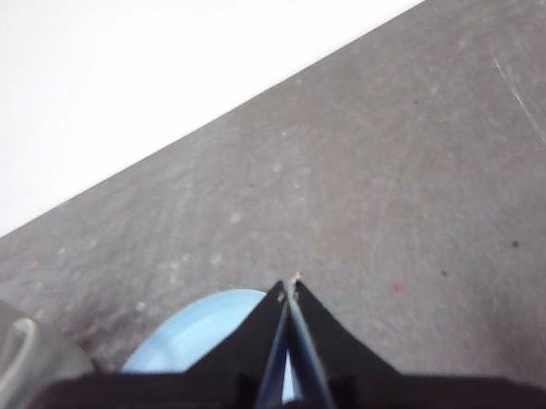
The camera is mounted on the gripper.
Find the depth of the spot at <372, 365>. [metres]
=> 0.081 metres
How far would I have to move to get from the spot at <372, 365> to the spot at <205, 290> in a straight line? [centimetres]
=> 37.6 centimetres
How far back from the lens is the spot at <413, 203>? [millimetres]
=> 375 millimetres
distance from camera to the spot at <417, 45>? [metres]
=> 0.585 metres
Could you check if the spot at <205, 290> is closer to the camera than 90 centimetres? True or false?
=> true
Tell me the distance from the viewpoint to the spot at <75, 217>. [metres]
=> 0.801 metres
